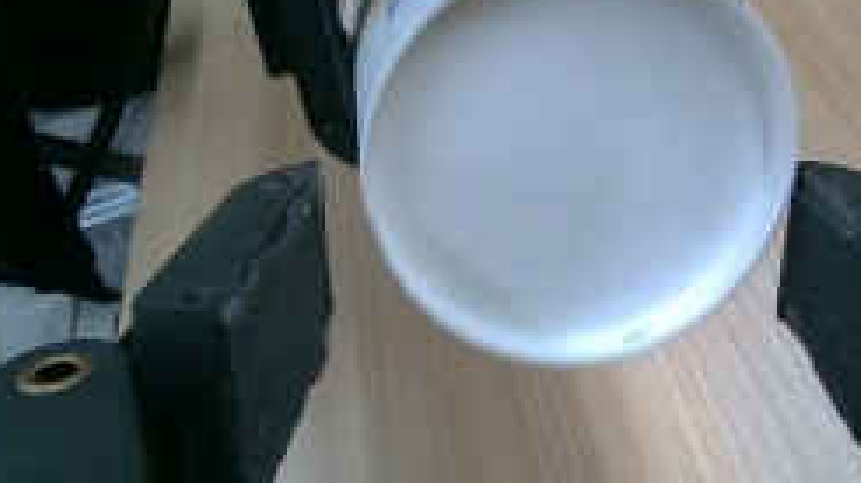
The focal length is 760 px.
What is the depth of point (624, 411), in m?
0.21
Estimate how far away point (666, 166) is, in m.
0.10
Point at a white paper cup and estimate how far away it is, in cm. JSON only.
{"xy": [575, 96], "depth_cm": 9.3}
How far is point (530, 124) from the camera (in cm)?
9.3
